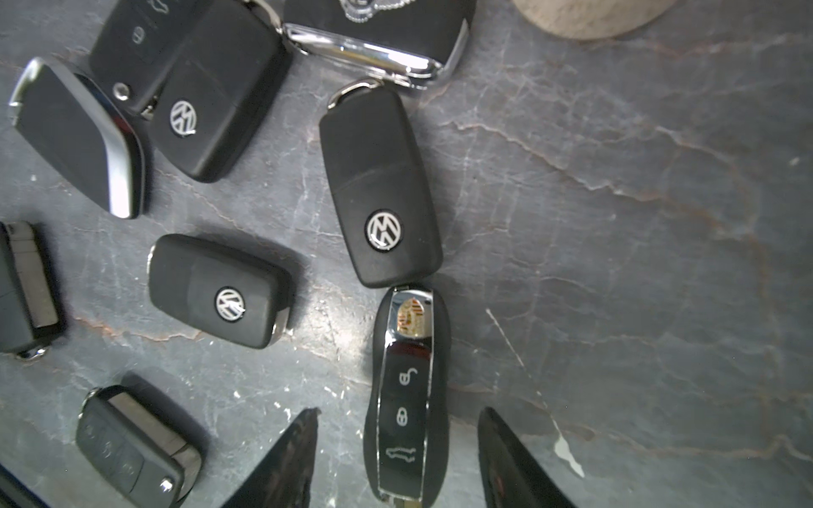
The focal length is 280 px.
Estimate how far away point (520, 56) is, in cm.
9.9
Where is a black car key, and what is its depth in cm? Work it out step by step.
Location: (407, 413)
Opposite edges: (371, 395), (446, 397)
Apparent size = √((446 - 371)² + (397 - 395)²) = 75 px
True size ≈ 2.7 cm
Depth = focal length × true size / apparent size = 280 × 2.7 / 75 = 10.1 cm
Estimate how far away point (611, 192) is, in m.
0.097
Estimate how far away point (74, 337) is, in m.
0.157
